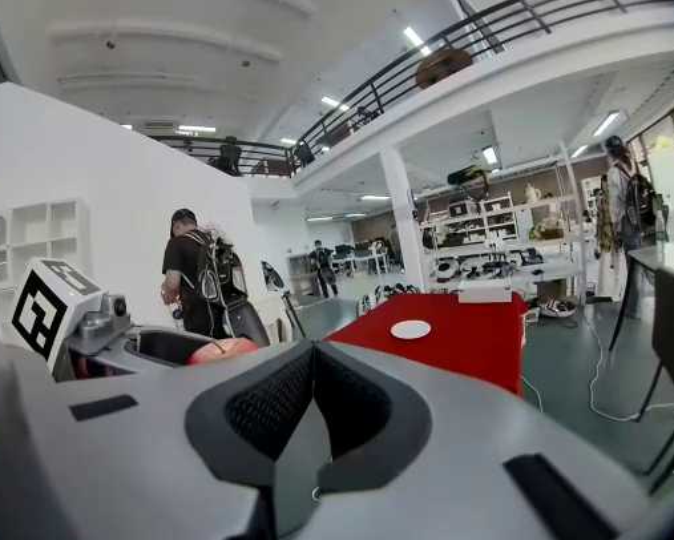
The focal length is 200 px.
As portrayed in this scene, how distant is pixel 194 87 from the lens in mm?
3139

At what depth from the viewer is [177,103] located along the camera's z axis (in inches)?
134.67

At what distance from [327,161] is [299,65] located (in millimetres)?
2729

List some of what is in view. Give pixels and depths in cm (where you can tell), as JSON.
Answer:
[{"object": "white plate", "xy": [411, 329], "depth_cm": 79.5}, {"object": "apple", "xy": [225, 350]}, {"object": "red-clothed table", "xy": [481, 331], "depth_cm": 63.2}]

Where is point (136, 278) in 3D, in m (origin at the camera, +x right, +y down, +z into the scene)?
(-1.454, 0.106, 1.070)

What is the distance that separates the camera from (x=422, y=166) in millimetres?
4336

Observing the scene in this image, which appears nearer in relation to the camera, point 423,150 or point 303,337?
point 303,337

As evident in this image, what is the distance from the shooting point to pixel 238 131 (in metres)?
5.373

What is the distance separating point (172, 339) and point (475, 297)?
1072 millimetres

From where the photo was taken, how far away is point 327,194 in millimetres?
5057

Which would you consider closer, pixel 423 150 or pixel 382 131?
pixel 382 131

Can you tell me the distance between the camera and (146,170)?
1.164 metres

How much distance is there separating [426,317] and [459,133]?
3.597 m

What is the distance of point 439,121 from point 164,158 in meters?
3.090

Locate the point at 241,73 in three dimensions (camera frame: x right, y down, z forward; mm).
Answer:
(-2259, -4718, 3185)

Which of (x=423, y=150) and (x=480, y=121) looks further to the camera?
(x=423, y=150)

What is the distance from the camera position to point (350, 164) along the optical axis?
10.137 feet

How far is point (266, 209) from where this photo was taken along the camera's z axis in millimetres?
5211
